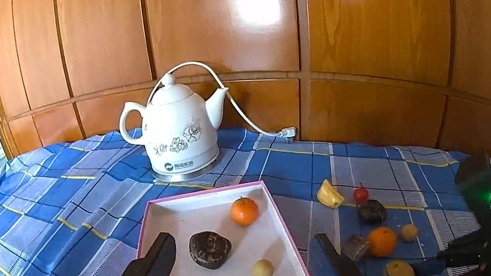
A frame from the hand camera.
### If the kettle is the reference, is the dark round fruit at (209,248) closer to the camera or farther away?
closer

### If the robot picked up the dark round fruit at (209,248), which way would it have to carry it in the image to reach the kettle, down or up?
up

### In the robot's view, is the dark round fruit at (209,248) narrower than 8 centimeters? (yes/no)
yes

